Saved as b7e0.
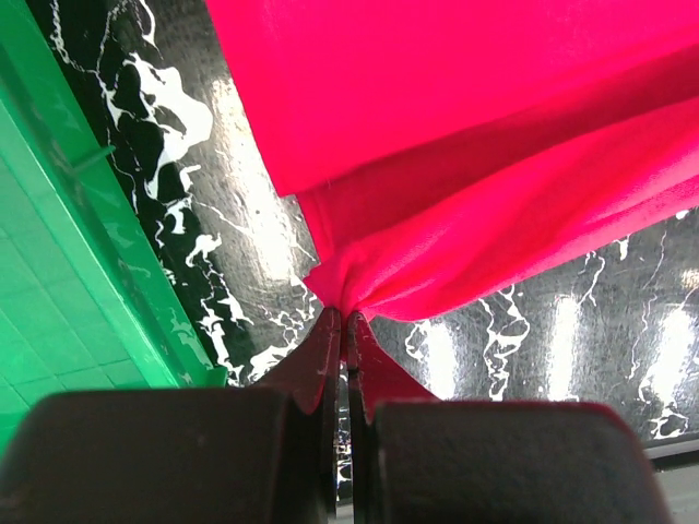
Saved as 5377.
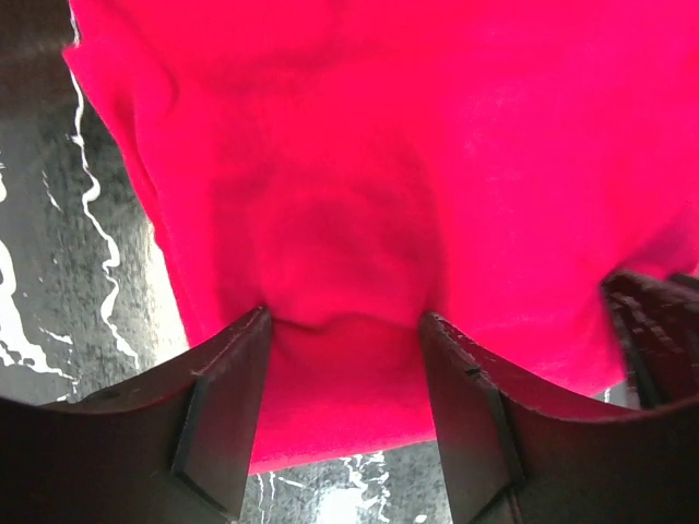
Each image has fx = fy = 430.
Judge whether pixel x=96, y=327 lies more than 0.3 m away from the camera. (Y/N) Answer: N
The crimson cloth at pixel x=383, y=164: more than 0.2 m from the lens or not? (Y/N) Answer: N
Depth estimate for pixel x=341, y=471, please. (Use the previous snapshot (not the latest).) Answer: 0.089 m
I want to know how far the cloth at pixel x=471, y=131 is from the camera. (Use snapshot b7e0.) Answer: 0.186 m
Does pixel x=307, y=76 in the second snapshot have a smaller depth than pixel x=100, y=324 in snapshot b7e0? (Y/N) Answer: Y
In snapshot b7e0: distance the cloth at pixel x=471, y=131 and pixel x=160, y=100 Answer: 0.131 m
